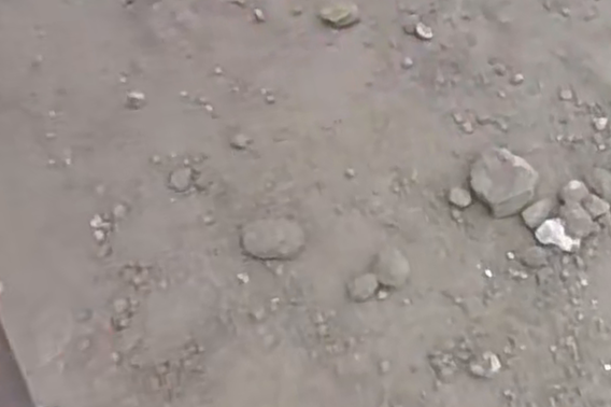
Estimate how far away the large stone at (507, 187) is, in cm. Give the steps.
Edge pixels: (467, 183), (539, 183)
True span: about 13.1 cm
Apparent span = 539 - 467 = 72 px
Focal length: about 750 px
Distance from the camera = focal length * true span / apparent span = 750 * 13.1 / 72 = 136.5 cm
